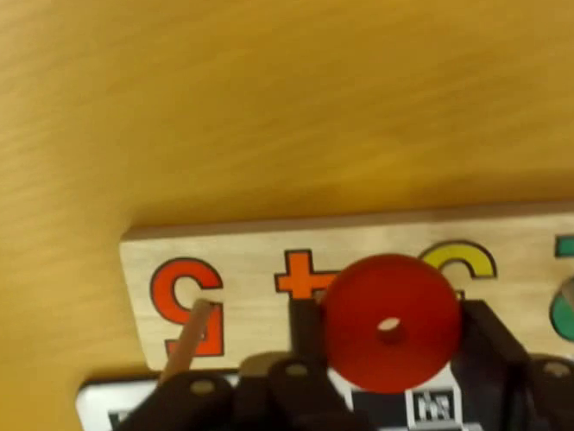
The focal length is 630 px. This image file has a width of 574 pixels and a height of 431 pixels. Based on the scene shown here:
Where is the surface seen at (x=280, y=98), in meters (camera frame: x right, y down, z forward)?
(-0.002, -0.037, 0.204)

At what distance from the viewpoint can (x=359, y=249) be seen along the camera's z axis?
0.701ft

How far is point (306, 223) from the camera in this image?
0.708 ft

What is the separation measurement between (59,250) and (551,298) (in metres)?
0.17

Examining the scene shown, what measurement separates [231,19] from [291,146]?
0.04 metres

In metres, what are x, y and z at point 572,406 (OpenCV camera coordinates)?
(0.049, 0.033, 0.109)

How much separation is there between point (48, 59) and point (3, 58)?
15 mm

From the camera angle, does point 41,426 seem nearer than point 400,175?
No

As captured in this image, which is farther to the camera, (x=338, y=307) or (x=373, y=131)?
(x=373, y=131)

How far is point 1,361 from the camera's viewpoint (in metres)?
0.25

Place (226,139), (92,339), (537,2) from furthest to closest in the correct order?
(92,339) > (226,139) > (537,2)

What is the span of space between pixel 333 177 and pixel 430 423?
0.10 meters

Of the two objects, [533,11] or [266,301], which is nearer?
[533,11]

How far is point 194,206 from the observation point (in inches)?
8.68

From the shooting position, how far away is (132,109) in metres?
0.21

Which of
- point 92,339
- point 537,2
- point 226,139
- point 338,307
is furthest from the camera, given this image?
point 92,339

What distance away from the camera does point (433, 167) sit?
20.9cm

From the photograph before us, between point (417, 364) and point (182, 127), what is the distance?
10.8 centimetres

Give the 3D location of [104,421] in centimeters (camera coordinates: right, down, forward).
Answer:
(-7.5, 8.4, 25.2)

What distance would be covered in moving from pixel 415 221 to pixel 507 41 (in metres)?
0.06

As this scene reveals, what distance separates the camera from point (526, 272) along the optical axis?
213mm

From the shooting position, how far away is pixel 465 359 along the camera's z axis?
15.9 centimetres

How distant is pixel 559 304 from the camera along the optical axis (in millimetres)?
216
